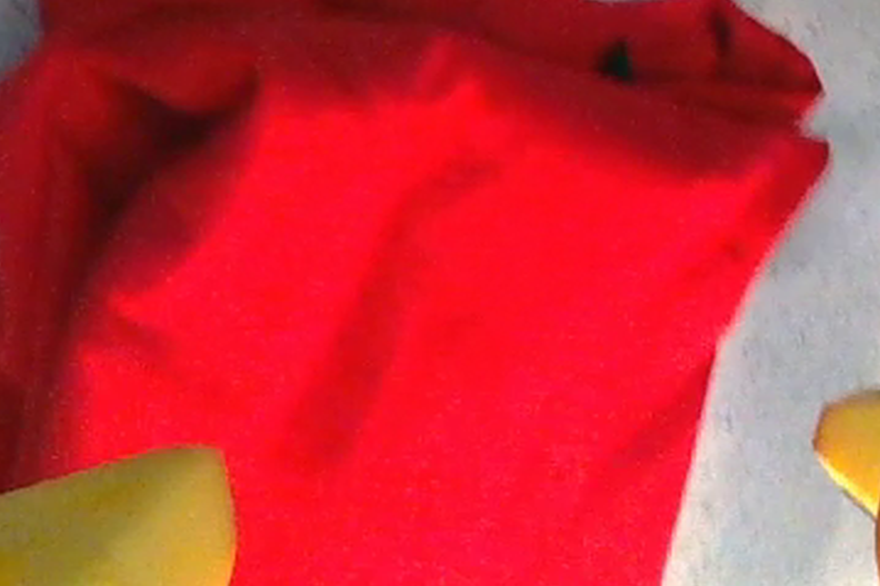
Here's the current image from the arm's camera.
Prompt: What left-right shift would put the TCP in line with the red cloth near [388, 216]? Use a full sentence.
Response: To line the gripper up with the red cloth, it needs to move 3.3 centimeters left.

